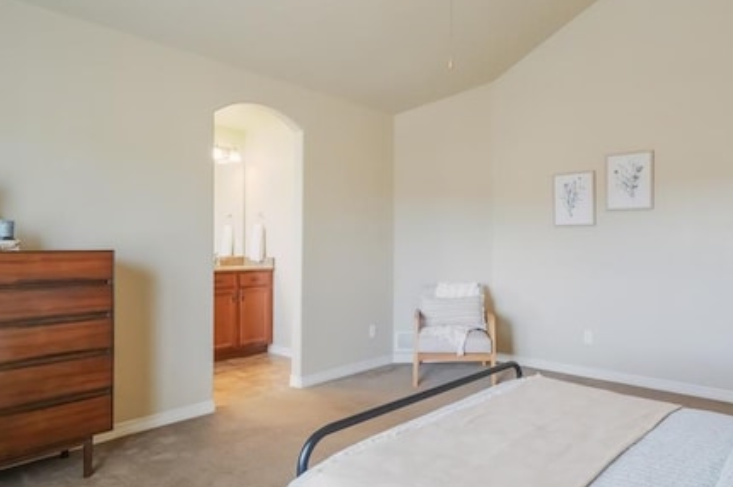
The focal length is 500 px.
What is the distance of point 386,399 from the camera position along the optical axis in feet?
13.2

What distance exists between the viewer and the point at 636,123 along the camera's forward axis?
3.99 metres

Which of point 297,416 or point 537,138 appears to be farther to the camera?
point 537,138

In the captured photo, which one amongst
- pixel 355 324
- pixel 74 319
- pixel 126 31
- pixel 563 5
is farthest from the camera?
pixel 355 324

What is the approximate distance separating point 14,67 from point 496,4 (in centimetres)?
315

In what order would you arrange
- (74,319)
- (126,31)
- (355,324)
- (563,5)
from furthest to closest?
(355,324) → (563,5) → (126,31) → (74,319)

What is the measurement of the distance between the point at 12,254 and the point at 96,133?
3.25 feet

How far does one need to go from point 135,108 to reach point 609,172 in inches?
145

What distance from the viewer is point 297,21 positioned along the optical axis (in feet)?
11.6

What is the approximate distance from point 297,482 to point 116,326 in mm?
2406

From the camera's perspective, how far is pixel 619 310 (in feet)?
13.5

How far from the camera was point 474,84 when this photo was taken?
4.98 m

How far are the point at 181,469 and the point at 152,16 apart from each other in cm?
267

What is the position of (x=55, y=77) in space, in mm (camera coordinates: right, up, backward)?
(-1773, 969, -3190)

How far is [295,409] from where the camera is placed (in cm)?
387

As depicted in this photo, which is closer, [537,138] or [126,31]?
[126,31]

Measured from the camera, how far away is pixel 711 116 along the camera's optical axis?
3.57 m

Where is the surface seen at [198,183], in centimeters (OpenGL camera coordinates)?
(-117, 44, -379)

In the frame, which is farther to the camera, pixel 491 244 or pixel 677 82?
pixel 491 244

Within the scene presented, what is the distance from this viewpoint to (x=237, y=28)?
3494 mm

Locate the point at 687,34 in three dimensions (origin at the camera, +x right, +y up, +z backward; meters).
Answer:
(2.56, 1.66, -3.65)

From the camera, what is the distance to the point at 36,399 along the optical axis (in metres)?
2.75

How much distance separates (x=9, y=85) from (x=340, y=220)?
8.24 ft
